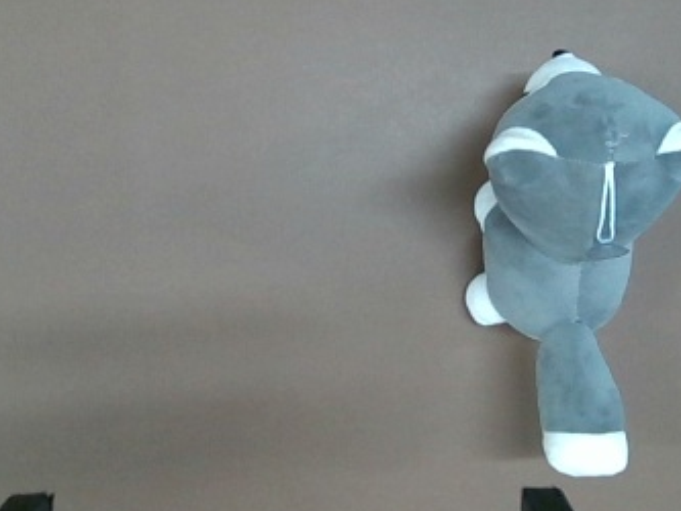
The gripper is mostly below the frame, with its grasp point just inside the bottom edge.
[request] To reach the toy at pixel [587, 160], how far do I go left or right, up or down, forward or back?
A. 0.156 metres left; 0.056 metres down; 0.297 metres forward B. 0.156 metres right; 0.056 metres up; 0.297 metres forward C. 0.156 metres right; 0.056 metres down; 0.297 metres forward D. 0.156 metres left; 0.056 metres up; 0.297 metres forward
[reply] B.
